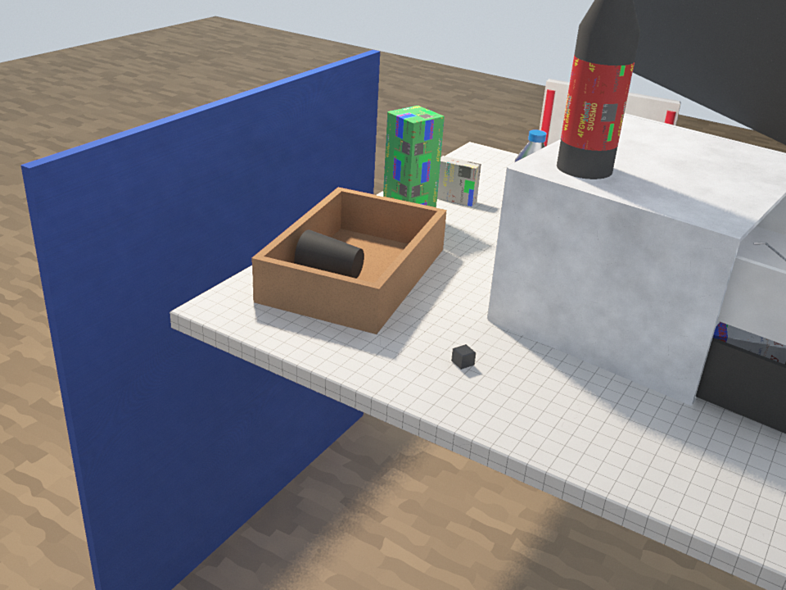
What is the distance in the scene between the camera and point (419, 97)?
5.340 m

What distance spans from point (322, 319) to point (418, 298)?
162mm

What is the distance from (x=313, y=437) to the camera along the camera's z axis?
2.280 metres

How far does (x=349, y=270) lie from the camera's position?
1.281 metres

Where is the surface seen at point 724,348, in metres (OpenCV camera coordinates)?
(0.413, 0.067, 1.047)

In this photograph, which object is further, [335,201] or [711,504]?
[335,201]

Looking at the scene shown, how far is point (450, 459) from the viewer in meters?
2.360

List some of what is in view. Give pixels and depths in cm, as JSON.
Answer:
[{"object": "box", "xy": [458, 181], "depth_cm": 159.5}, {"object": "cup", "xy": [328, 255], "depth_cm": 128.4}]

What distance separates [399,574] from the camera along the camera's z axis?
199.2 centimetres

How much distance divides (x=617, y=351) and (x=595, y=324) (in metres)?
0.045

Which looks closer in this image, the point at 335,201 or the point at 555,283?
the point at 555,283

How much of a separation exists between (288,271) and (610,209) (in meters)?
0.455

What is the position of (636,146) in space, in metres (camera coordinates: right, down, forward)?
(0.358, -0.219, 1.235)

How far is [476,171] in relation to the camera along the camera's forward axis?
1577mm

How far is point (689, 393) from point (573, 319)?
0.179 metres

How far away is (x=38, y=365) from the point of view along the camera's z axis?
2.635 meters

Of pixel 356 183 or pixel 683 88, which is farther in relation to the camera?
pixel 683 88

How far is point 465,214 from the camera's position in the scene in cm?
157.7
